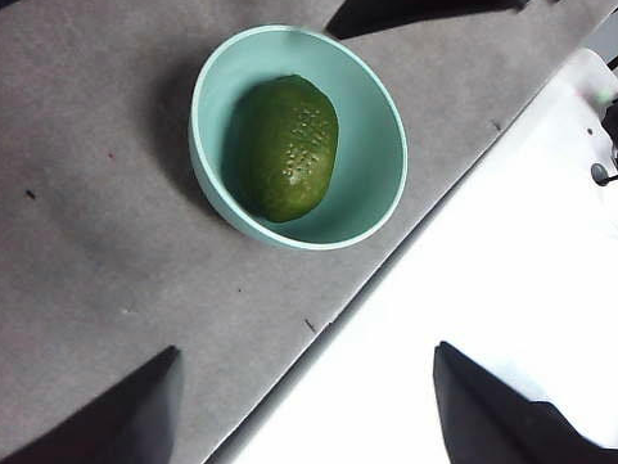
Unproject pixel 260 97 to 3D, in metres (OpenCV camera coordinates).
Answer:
(-0.026, -0.071, 0.306)

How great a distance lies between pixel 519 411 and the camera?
90 millimetres

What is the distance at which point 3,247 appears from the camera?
270 millimetres

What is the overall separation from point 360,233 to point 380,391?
0.107 m

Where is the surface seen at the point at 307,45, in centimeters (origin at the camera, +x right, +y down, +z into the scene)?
(-0.1, -10.0, 31.2)

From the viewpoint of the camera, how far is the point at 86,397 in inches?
10.65

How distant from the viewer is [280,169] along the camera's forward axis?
291mm

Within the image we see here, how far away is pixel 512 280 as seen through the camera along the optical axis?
0.404 meters

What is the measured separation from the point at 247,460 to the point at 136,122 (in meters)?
0.185

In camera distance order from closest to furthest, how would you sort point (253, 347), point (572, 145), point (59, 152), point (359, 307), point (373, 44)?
point (59, 152), point (253, 347), point (359, 307), point (373, 44), point (572, 145)

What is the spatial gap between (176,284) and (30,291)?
0.067m

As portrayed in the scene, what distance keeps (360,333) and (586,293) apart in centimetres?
19.7

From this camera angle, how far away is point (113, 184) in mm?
299

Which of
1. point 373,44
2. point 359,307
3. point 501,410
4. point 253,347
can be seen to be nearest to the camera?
point 501,410

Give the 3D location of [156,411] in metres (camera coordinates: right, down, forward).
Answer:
(-0.027, 0.032, 0.104)

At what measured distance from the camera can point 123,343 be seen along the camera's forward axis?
28.3 centimetres

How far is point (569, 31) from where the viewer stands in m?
0.503

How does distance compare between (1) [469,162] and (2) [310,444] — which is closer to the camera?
(2) [310,444]

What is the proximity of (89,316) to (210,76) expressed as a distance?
0.426ft

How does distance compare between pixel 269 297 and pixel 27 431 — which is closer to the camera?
pixel 27 431

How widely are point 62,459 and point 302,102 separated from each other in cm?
24.6

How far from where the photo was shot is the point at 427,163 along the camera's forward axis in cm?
39.6
